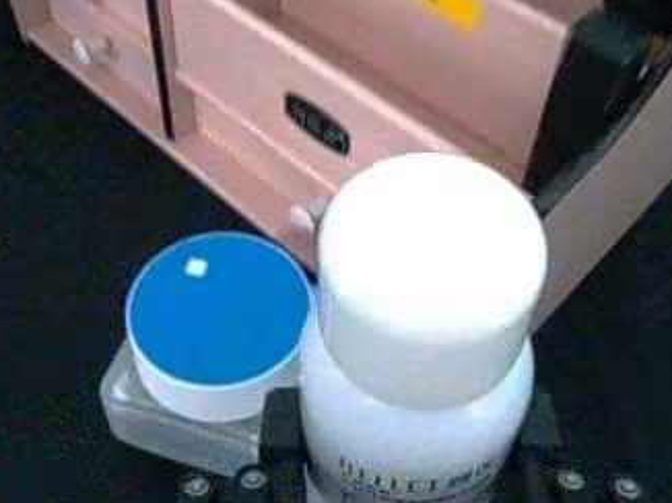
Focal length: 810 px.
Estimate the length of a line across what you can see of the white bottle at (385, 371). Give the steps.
Real size ≈ 4.0 cm
Endpoints: (301, 362), (530, 389)
Size in pixels = √((530 − 301)² + (389 − 362)²) = 231 px
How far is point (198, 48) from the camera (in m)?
0.303
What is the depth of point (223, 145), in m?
0.345
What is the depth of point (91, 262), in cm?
30.8
